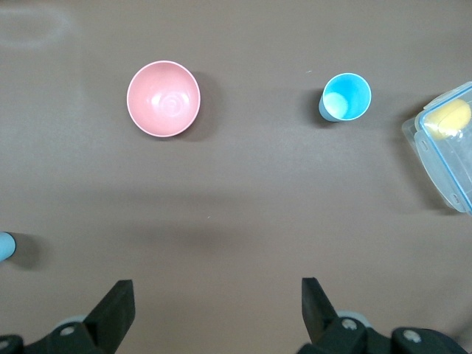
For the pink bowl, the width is 13.1 cm.
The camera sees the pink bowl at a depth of 54.3 cm.
